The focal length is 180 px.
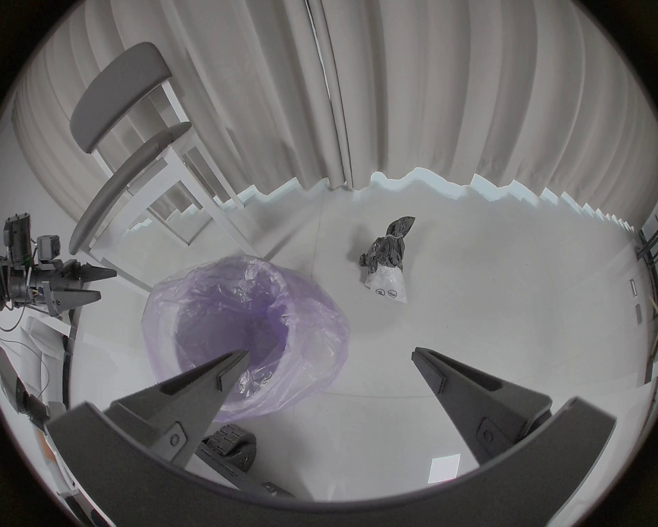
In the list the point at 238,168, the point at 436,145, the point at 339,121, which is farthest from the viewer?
the point at 238,168

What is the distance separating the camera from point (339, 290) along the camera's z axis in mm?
474

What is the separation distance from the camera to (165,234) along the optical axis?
2.706ft

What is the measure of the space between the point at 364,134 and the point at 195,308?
61.3cm

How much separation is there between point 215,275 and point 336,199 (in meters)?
0.519

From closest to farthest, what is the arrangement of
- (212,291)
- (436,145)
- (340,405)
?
(212,291)
(340,405)
(436,145)

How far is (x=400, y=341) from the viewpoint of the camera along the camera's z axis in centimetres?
37.6

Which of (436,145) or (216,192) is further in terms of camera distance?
(216,192)

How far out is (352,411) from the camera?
0.317m

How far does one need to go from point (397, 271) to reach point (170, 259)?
100.4 centimetres

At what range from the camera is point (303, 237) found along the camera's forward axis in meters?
0.593

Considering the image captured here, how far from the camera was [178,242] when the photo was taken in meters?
0.680

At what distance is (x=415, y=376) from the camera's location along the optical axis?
1.073ft

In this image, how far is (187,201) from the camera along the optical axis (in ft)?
2.736

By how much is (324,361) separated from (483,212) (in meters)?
0.705

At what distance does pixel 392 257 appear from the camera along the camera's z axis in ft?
1.092

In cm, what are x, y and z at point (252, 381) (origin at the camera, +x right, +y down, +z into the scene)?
(-9.1, 13.9, 17.8)

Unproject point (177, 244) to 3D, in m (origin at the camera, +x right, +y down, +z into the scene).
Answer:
(-0.790, -0.105, 0.751)

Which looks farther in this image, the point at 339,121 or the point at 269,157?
the point at 269,157

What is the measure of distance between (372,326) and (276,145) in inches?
27.82

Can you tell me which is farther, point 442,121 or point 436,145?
point 436,145

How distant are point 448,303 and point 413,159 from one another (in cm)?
51.8

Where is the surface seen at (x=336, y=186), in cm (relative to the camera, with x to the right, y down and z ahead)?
(2.7, -29.7, 64.7)
